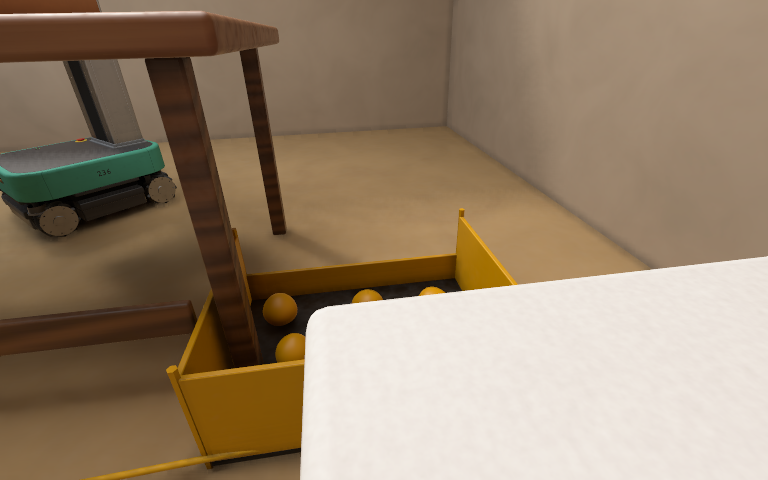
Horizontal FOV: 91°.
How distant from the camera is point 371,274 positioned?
1094 millimetres

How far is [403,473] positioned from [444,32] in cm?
310.7

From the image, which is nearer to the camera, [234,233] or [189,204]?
[189,204]

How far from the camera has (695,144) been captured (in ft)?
3.336

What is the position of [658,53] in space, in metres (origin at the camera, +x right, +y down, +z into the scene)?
(0.798, -0.542, 1.102)

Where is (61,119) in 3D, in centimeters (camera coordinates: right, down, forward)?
(-226.1, -84.5, 265.6)

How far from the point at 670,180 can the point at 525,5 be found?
1.155m

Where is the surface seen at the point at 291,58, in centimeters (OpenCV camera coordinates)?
(-65.9, -129.2, 269.7)

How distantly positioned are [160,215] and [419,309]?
1.735 m

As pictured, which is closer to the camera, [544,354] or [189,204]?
[544,354]

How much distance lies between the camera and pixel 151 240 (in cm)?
144.4

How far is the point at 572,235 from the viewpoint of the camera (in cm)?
140.2

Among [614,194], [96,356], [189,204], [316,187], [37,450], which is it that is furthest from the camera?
[316,187]

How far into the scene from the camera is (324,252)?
133.4 cm

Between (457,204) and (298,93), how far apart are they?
1.752 meters

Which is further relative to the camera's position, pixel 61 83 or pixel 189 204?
pixel 61 83

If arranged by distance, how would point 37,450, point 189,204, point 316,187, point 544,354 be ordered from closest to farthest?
point 544,354
point 189,204
point 37,450
point 316,187

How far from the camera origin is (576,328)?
215 mm

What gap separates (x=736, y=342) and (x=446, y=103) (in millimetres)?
3047

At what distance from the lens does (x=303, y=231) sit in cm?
148.1

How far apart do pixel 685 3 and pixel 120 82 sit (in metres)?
1.998

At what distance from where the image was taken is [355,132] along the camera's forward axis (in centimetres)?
297.0

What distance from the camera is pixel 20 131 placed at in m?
2.652
